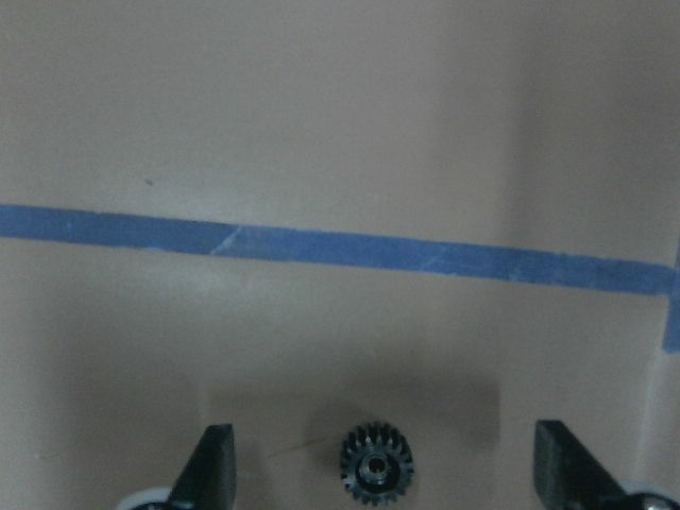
Please tell me the depth of the gear seen at column 377, row 468 as seen from the camera. Give it in cm.
=> Depth: 15.1 cm.
how much up/down does the arm need to go, in the gripper frame, to face the gear seen at column 377, row 468 straight on
Give it in cm.
=> Estimate: 0.6 cm down.
